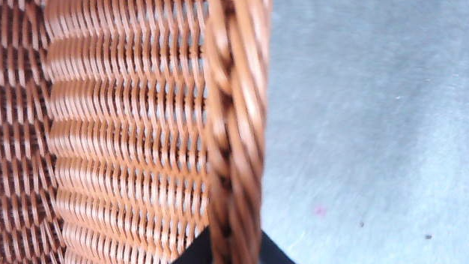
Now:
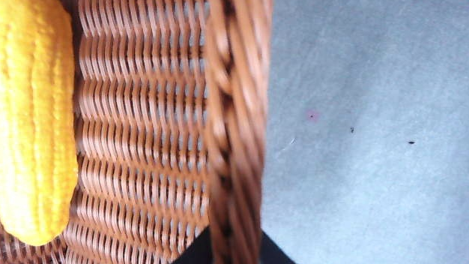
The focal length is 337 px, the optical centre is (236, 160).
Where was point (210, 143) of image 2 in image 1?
moved
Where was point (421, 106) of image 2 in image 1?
[434, 200]
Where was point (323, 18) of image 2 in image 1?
[319, 122]
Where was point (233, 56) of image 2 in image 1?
moved
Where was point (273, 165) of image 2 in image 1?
hidden
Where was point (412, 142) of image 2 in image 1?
[429, 237]
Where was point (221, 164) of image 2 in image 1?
moved
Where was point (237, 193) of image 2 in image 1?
moved
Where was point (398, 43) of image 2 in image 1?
[399, 140]
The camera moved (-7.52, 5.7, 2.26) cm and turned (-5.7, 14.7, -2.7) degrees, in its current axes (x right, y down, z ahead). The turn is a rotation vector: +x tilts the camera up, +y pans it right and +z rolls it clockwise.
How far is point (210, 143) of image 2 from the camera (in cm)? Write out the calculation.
Same point in image 1: it moved, so can't triangulate
Estimated depth ≈ 8.9 cm
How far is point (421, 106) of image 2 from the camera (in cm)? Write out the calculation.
Same point in image 1: (434, 200)
Lens distortion: small
With the camera's turn undone = (434, 200) rotated by (5.7, -14.7, 2.7) degrees = (329, 170)
Shift in x = 329 − 421 = -92 px
Pixels from centre = 329 − 236 = 93 px
Depth = (focal length × move right − pixels from centre × move ahead) ÷ shift = (337 × (-7.52) − 93 × 2.26) ÷ (-92) = (-2534.24 − 210.18) ÷ (-92) = -2744.42 ÷ (-92) = 29.8 cm
